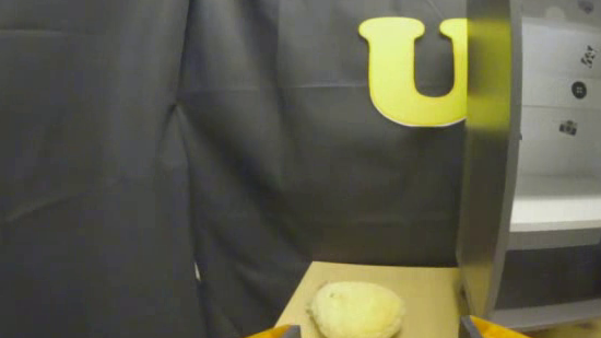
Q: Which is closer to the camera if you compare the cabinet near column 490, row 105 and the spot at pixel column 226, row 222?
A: The cabinet near column 490, row 105
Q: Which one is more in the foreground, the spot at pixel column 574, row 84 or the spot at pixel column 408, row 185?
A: The spot at pixel column 574, row 84
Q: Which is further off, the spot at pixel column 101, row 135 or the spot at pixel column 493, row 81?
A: The spot at pixel column 101, row 135
